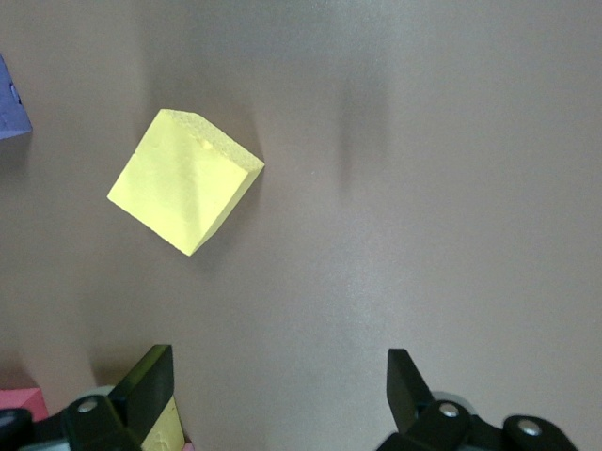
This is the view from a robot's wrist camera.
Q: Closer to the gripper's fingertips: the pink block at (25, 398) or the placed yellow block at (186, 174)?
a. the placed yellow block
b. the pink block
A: a
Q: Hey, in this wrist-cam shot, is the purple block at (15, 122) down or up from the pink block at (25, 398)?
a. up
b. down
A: a
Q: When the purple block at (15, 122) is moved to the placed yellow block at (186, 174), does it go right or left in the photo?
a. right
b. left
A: a
